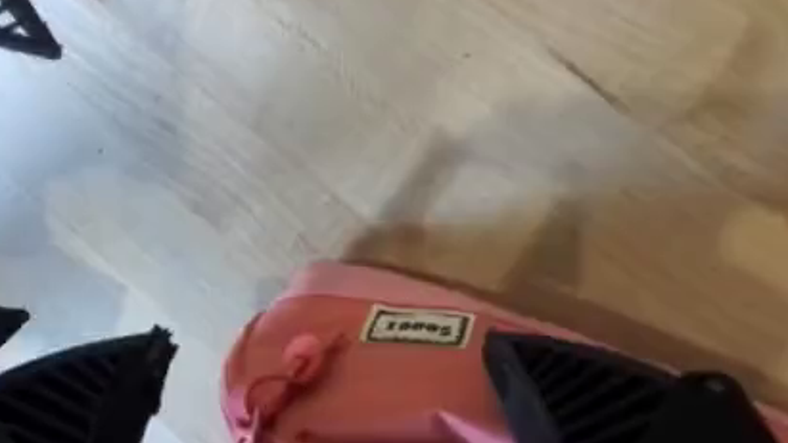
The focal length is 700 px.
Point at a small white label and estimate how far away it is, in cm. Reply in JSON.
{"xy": [438, 326], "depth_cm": 23.6}
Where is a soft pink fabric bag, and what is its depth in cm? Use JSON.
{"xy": [347, 403], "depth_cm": 21.9}
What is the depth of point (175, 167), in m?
0.300
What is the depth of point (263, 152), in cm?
28.8
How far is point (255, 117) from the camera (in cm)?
28.6
